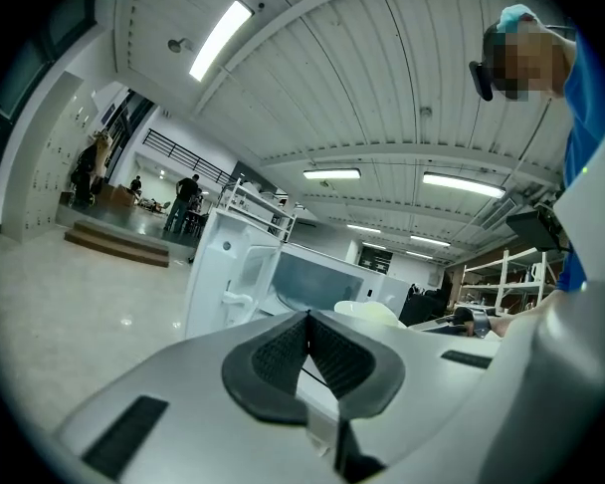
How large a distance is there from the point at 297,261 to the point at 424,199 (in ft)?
10.709

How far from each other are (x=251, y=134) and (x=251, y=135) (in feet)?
0.142

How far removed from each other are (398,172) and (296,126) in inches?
72.67

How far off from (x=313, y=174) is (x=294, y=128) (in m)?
0.870

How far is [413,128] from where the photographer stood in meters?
1.262

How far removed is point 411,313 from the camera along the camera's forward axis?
162.4 centimetres

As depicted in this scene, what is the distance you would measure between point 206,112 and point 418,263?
6545 millimetres

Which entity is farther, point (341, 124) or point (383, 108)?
point (341, 124)

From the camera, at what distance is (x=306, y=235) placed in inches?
204.60

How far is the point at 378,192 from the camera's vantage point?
9.731ft

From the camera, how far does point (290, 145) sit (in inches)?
97.18

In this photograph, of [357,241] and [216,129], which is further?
[357,241]

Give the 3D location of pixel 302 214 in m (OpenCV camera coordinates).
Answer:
(0.015, -0.881, 4.732)

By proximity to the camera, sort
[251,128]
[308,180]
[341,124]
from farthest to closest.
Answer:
[308,180]
[251,128]
[341,124]

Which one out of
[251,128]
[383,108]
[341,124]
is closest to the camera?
[383,108]

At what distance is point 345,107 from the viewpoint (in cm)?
137.7

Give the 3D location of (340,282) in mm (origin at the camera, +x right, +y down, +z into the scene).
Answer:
(119, 126, 449)

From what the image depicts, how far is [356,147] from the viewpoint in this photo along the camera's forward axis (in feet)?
6.352

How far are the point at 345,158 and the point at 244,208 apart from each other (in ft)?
7.066

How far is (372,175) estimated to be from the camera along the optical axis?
2495mm

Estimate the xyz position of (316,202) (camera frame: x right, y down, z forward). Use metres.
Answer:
(0.430, -1.176, 4.348)

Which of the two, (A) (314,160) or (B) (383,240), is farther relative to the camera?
(B) (383,240)

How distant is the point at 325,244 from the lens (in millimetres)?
4760
